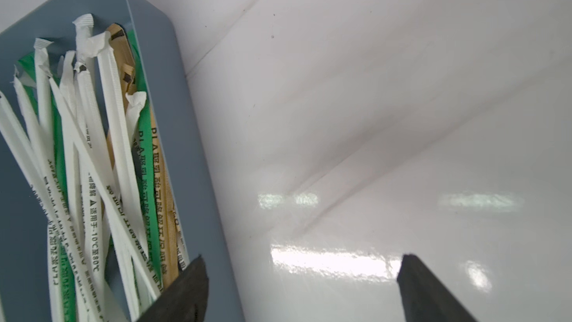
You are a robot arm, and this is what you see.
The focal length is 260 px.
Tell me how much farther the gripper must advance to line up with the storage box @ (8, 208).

9.5 cm

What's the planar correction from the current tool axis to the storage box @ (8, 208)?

Left 23.3 cm; down 5.4 cm

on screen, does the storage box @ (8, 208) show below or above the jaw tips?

Above

